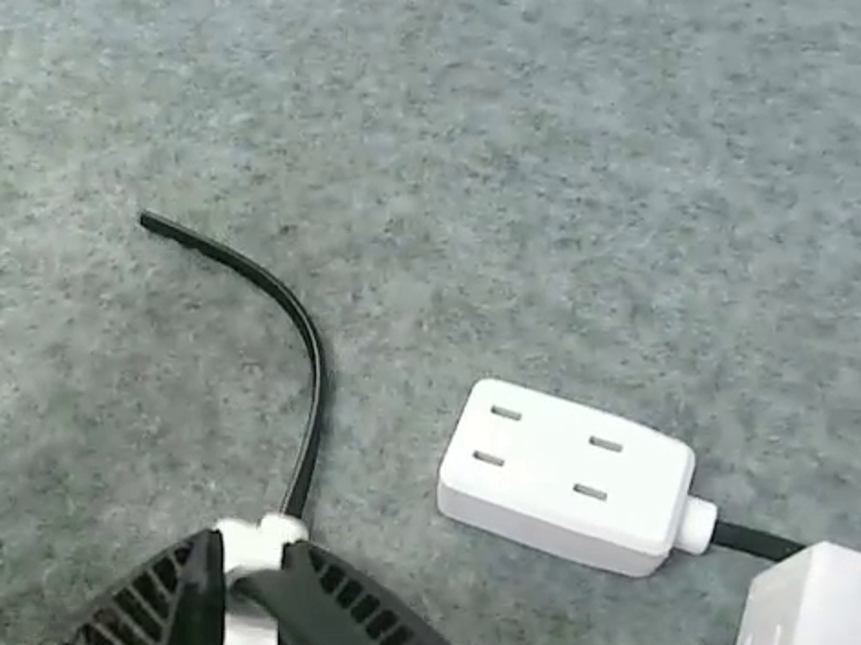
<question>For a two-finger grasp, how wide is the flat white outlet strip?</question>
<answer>1.3 inches.</answer>
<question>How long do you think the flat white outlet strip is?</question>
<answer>2.2 inches.</answer>
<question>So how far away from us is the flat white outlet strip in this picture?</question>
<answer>6.8 inches.</answer>
